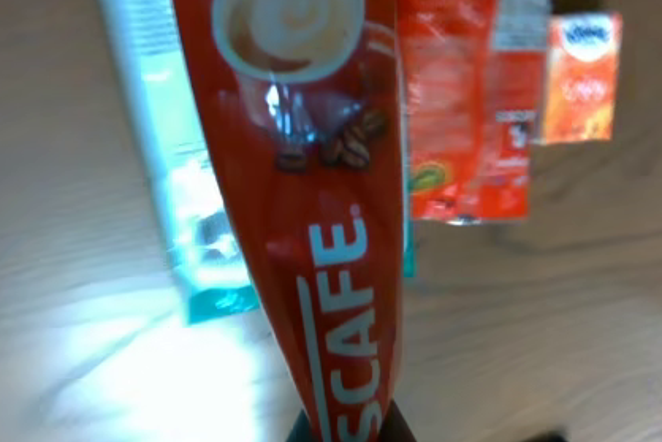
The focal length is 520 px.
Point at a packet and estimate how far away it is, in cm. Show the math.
Location: (585, 35)
Edge pixels: (575, 141), (587, 15)
Apparent size = √((587 - 575)² + (141 - 15)²) = 127 px
Actual size ≈ 7.1 cm
Depth = focal length · actual size / apparent size = 520 · 7.1 / 127 = 29.1 cm
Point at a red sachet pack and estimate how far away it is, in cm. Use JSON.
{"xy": [472, 21], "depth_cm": 26.6}
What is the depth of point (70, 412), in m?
0.31
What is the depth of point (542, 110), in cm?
30.0
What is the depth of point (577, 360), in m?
0.41
